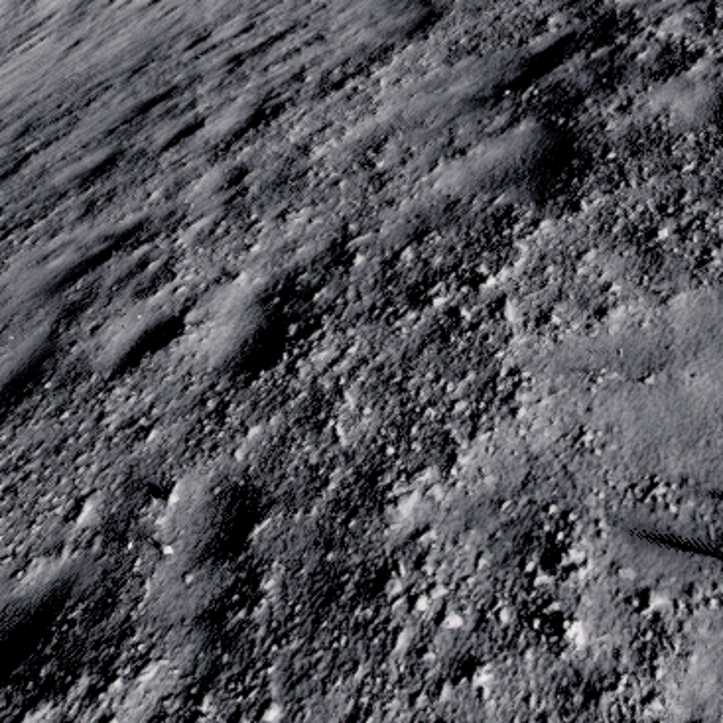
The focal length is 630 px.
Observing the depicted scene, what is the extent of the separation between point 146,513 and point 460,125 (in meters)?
3.88

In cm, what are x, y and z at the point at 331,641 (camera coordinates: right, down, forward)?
(-11, 108, 231)

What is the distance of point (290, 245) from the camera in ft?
15.9

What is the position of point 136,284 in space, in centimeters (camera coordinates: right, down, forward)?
(-185, -60, 526)

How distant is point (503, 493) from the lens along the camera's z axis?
100.0 inches

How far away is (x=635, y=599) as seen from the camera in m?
2.05

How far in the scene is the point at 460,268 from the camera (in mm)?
3836

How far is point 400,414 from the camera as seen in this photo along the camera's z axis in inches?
122

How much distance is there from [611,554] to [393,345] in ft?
5.54

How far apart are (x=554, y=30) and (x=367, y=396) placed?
14.6 feet

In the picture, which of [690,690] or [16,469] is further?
[16,469]

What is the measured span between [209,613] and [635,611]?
1.68 meters

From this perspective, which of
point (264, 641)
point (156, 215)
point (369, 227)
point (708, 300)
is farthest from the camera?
point (156, 215)

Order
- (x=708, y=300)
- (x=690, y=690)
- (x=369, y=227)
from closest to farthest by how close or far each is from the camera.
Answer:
(x=690, y=690), (x=708, y=300), (x=369, y=227)

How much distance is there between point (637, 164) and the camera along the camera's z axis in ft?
13.1

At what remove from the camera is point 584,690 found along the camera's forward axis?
1.90m

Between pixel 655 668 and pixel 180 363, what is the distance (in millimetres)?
3254

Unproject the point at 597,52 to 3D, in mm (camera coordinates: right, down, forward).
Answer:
(1856, -2391, 5362)

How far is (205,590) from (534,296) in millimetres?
2212

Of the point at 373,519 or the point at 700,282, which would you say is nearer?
the point at 373,519

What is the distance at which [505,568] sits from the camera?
7.52 feet

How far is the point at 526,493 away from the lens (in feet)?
8.21

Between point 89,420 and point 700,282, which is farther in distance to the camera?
point 89,420
